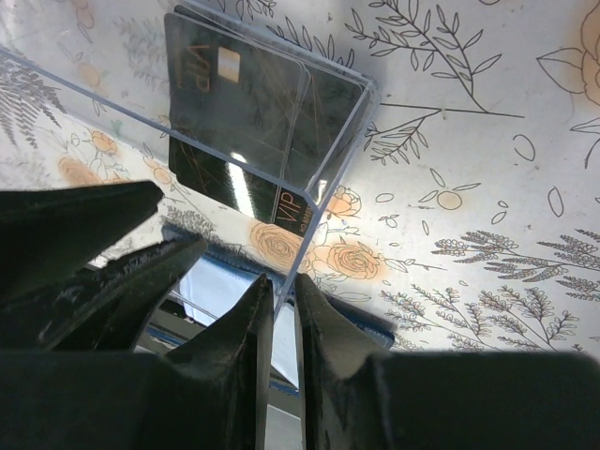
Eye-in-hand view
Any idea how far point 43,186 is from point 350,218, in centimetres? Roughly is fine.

24 centimetres

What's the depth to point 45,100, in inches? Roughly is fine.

9 inches

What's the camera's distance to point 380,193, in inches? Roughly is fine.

7 inches

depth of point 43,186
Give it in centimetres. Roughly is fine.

30 centimetres

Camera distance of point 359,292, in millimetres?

226 millimetres

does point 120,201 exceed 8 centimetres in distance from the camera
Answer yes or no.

yes

